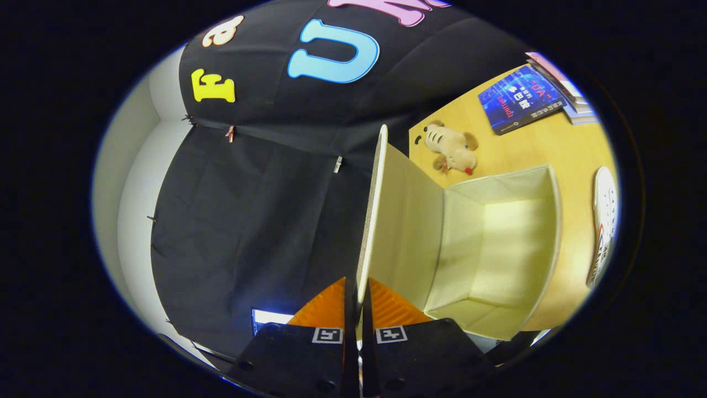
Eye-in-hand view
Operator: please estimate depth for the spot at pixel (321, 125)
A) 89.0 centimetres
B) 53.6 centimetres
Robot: A
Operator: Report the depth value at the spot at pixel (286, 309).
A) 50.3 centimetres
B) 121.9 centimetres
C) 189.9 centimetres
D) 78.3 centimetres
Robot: D
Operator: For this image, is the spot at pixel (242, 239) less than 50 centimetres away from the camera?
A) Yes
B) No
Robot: B
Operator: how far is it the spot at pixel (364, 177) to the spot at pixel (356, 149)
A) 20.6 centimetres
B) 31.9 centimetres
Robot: A
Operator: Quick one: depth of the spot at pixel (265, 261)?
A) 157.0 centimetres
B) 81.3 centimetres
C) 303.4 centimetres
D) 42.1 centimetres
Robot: B
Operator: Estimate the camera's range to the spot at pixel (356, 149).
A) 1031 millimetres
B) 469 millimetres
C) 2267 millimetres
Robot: A
